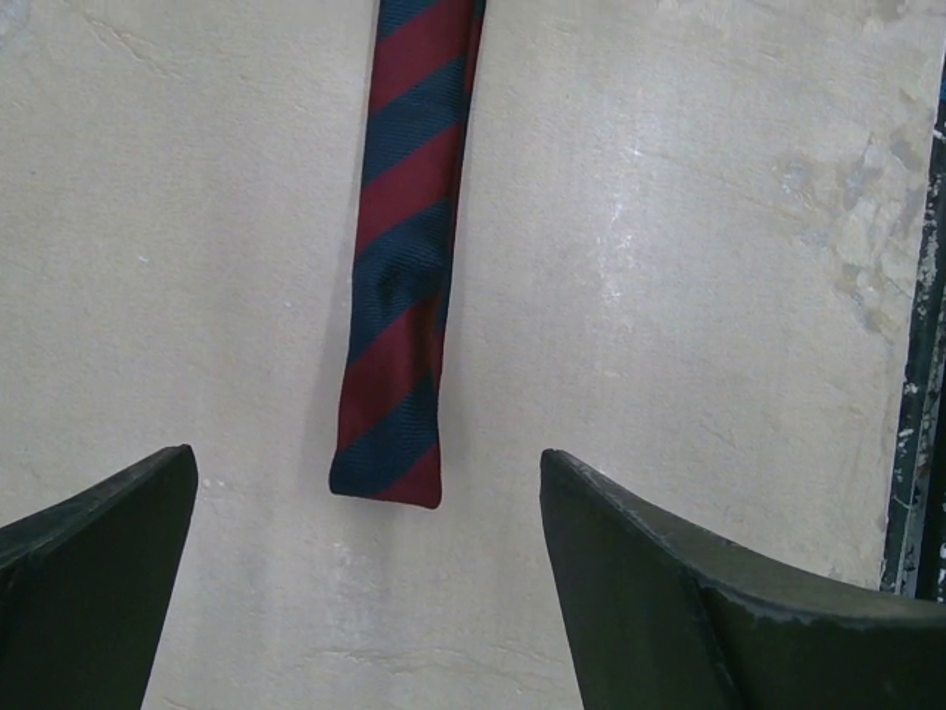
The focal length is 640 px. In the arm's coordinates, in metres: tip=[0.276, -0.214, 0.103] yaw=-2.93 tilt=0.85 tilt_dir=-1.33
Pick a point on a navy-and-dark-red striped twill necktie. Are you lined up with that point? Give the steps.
Navy-and-dark-red striped twill necktie: at (386, 462)
Where the gripper would land if lowered vertically: (378, 436)
Gap right in the image ≈ 0.002 m
Gap up in the image ≈ -0.008 m
Image right, in the arm's axes = (cos(yaw), sin(yaw)) = (cos(-2.93), sin(-2.93)) = (-0.978, -0.210)
Image up, in the arm's axes = (-sin(yaw), cos(yaw)) = (0.210, -0.978)
Move = gap right · image right + gap up · image up = 0.002 · (-0.978, -0.210) + (-0.008) · (0.210, -0.978) = (-0.004, 0.007) m
Goal = tip + move = (0.276, -0.214) + (-0.004, 0.007) = (0.272, -0.207) m
Distance to move = √((-0.004)² + 0.007²) = 0.008 m
Lined up (within 0.02 m)? 0.008 < 0.02, so yes
